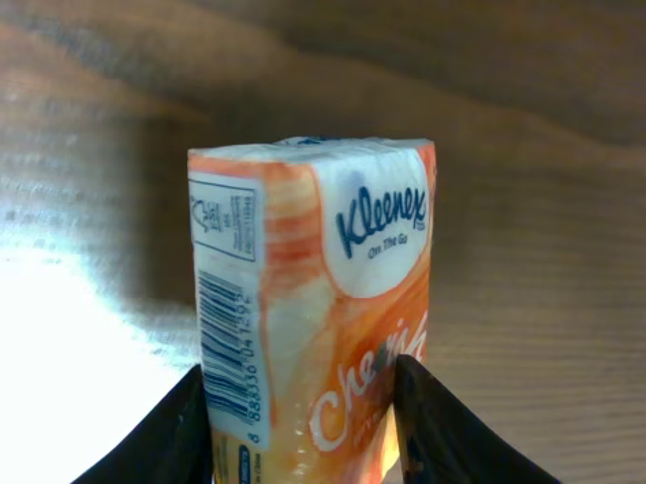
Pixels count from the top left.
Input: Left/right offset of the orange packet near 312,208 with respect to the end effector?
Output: 0.003m right
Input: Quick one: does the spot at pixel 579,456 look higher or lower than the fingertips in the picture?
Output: lower
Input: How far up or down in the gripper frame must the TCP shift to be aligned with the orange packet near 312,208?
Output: 0.047m up
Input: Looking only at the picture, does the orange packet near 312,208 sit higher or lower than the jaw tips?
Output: higher
